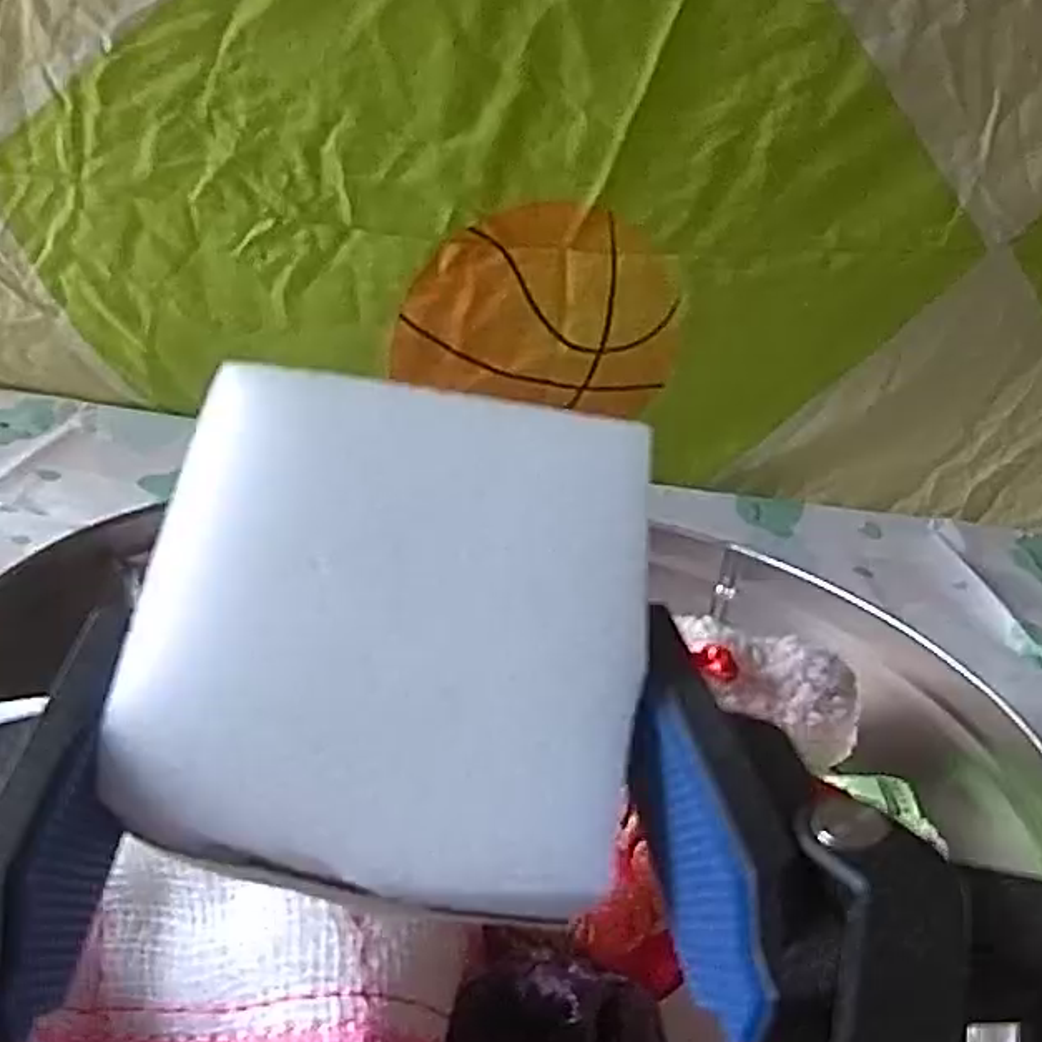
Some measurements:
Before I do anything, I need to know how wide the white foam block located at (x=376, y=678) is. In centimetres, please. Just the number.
5.3
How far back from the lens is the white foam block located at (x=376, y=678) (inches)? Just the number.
3.8
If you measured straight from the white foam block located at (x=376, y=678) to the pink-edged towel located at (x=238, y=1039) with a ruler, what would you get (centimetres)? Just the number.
8.4
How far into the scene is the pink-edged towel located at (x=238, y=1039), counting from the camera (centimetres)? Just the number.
13.3
